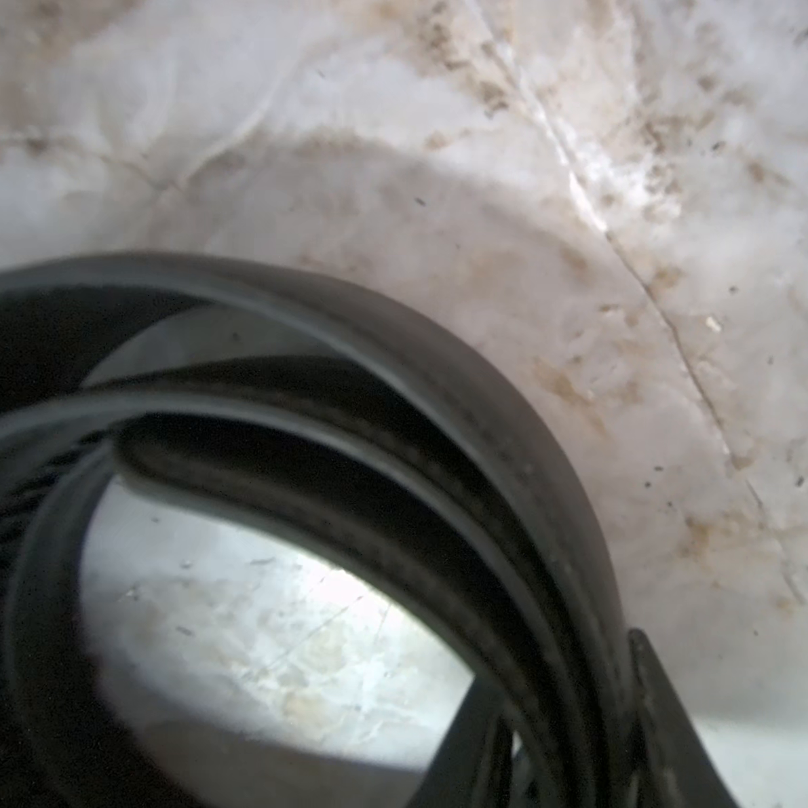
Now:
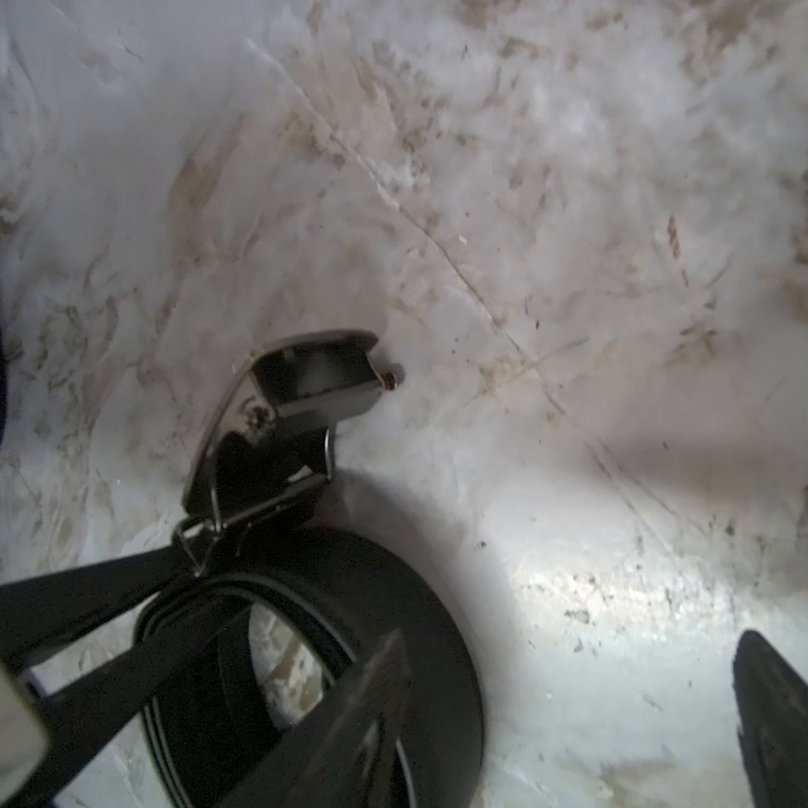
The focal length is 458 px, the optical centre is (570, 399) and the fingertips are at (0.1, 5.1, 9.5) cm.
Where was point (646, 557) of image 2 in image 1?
out of view
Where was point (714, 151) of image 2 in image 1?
out of view
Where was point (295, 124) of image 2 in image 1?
out of view
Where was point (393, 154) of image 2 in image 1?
[619, 139]
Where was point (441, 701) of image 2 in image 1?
out of view
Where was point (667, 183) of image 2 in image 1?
out of view
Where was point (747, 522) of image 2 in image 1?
out of view
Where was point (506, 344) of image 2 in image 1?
[742, 495]
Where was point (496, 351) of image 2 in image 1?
[724, 501]
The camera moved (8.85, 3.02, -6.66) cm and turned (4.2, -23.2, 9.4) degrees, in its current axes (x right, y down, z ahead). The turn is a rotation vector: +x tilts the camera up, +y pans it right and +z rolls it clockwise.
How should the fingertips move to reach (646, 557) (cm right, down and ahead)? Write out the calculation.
Same point in image 1: out of view, so can't triangulate
Estimated depth: about 12.6 cm
Right of the camera: about 2.1 cm
Down from the camera: about 4.0 cm
Offset = (right, down, depth) - fingertips = (2.1, 4.0, 12.6) - (0.1, 5.1, 9.5) = (2.0, -1.1, 3.1) cm
Between the fingers? no
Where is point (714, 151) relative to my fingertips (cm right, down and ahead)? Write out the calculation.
Same point in image 1: out of view, so can't triangulate
Estimated depth: about 10.7 cm
Right of the camera: about 3.4 cm
Down from the camera: about -5.4 cm
Offset = (right, down, depth) - fingertips = (3.4, -5.4, 10.7) - (0.1, 5.1, 9.5) = (3.3, -10.5, 1.2) cm
Between the fingers? no
